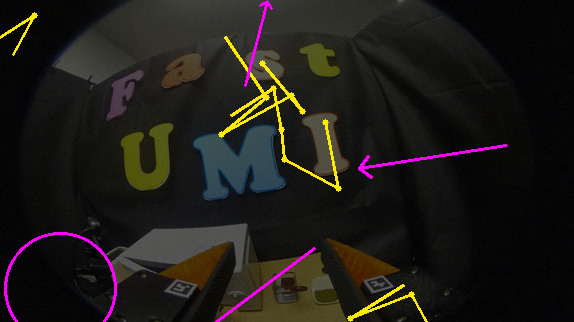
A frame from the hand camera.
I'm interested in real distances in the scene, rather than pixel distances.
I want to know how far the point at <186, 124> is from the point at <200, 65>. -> ~35.3 centimetres
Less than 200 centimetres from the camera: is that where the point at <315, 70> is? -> yep
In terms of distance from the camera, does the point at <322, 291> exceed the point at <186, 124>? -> nope
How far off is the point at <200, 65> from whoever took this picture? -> ~63.5 centimetres
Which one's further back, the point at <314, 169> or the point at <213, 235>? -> the point at <314, 169>
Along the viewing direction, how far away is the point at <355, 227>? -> ~70.7 centimetres
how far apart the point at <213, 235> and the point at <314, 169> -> ~49.1 centimetres
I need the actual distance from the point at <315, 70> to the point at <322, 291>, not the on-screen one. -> ~102.8 centimetres
